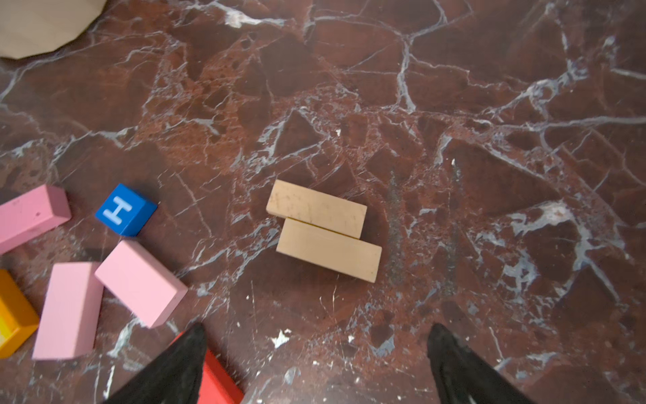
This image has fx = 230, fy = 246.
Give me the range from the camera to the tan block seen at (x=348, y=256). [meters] Roughly 0.169 meters.
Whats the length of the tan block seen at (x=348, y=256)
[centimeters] It comes to about 7.5 centimeters.
